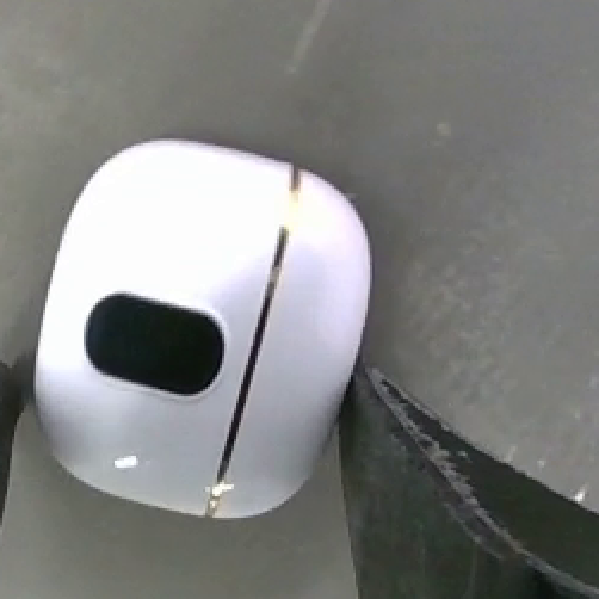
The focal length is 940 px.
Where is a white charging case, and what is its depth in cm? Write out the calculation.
Location: (206, 309)
Endpoints: (157, 504), (244, 154)
Size in the image = √((244 - 157)² + (504 - 154)²) = 361 px
Physical size ≈ 5.3 cm
Distance from the camera = focal length · physical size / size in the image = 940 · 5.3 / 361 = 13.8 cm
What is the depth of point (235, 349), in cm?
13.0
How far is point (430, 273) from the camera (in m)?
0.148
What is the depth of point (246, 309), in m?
0.129
